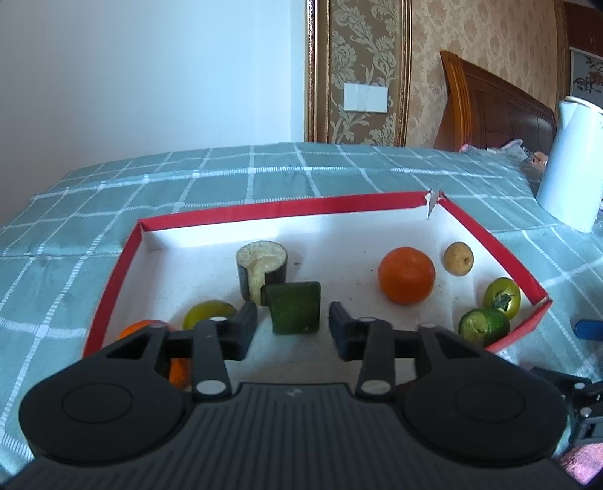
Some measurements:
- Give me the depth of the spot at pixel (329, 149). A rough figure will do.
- 55cm
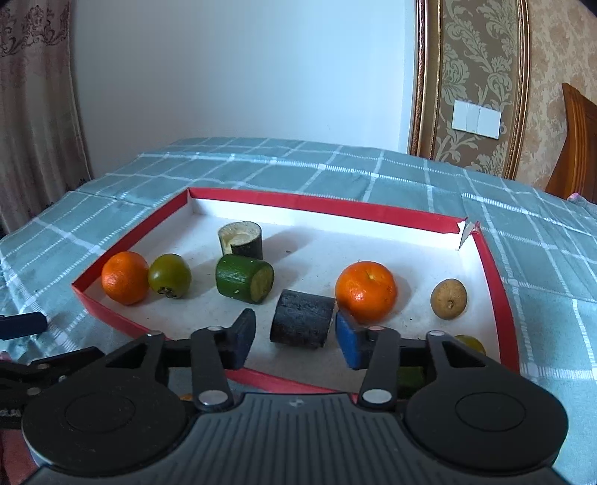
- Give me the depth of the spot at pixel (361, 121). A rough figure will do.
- 77cm
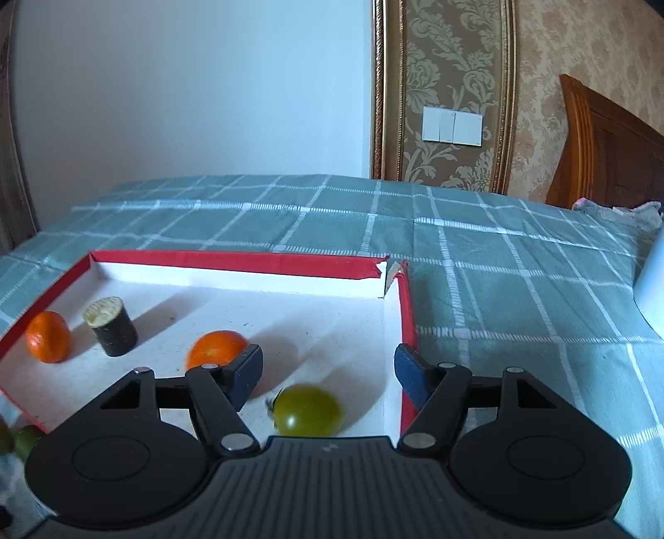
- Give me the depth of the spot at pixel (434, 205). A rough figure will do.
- 44cm
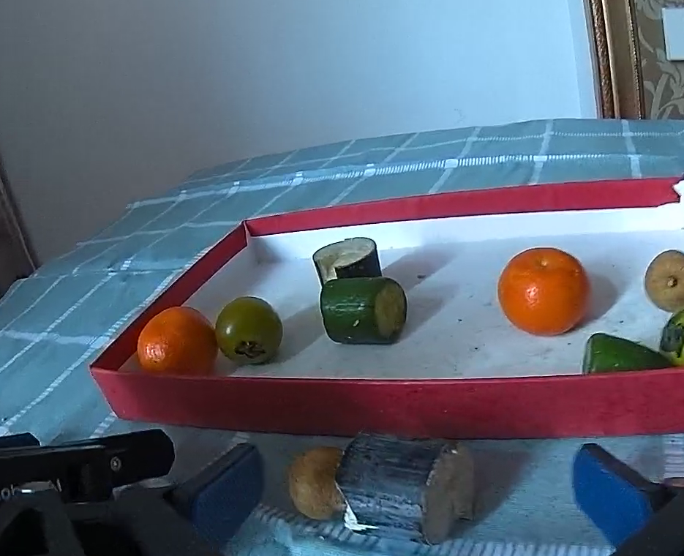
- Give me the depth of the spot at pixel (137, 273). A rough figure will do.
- 47cm
